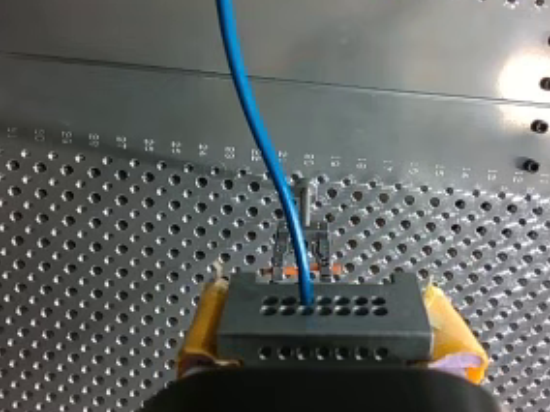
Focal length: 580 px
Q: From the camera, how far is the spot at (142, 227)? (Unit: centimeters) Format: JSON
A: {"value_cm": 46}
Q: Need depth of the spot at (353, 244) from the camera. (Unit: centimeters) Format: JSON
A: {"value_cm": 46}
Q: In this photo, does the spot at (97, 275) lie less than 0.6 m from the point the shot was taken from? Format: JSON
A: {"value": true}
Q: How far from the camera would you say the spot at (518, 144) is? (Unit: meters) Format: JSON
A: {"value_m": 0.43}
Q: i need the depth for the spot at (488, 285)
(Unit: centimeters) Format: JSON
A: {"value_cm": 46}
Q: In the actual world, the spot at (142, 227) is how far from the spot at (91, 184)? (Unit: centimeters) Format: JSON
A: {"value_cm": 5}
